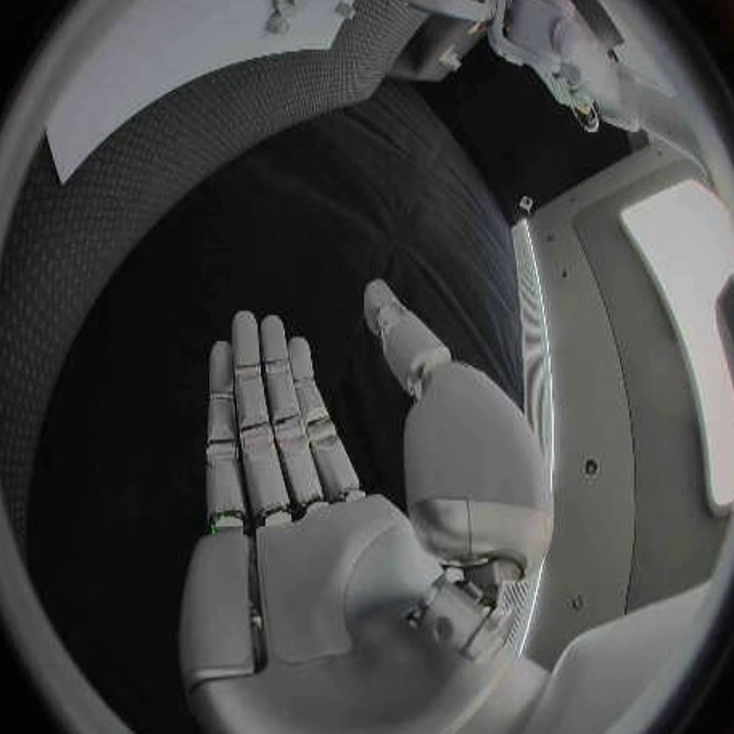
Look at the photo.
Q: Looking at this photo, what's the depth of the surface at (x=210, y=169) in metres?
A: From the lens, the surface at (x=210, y=169) is about 0.20 metres away.
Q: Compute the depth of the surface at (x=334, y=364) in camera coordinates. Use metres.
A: The distance from the camera to the surface at (x=334, y=364) is 0.59 metres.
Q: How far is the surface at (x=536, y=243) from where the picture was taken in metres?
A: The surface at (x=536, y=243) is at a depth of 2.00 metres.
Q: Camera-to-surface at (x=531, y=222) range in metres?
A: The range from the camera to the surface at (x=531, y=222) is 2.06 metres.
